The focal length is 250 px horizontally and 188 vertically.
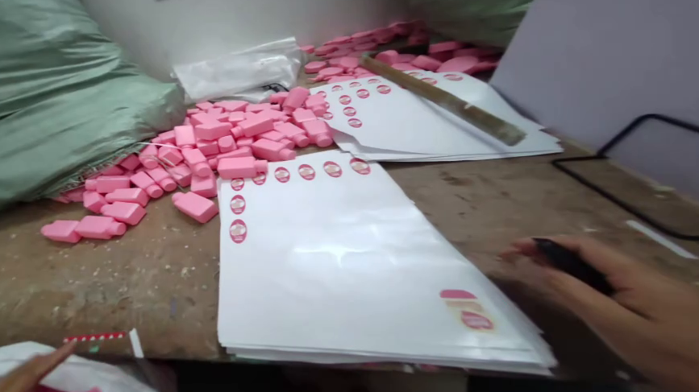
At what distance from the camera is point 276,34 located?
0.885 meters

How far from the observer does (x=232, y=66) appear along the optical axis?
0.650m

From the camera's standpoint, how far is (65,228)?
295 millimetres

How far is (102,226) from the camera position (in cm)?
31.5

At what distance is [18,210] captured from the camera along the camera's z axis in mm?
329

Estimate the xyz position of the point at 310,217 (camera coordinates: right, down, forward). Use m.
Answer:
(-0.047, 0.041, 0.385)

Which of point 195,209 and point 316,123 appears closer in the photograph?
point 195,209

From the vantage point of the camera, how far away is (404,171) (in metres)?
0.500

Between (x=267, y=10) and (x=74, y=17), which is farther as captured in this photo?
(x=267, y=10)

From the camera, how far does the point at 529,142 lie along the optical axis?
57.4 cm

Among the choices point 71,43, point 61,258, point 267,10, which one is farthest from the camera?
point 267,10

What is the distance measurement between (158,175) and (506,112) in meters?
0.627

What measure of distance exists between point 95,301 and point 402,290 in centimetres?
37.5

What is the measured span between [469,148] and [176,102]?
0.541 meters

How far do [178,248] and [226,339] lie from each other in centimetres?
16.2

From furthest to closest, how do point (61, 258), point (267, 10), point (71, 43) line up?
point (267, 10) → point (71, 43) → point (61, 258)

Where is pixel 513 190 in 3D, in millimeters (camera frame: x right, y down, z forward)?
(187, -16, 501)

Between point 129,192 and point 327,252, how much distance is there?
1.164 feet

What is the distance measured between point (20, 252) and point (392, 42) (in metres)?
1.308

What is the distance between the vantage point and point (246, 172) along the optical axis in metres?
0.423

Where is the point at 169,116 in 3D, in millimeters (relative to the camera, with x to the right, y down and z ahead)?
(-352, -228, 448)

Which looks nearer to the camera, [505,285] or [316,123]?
[505,285]

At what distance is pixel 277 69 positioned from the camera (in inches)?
26.44
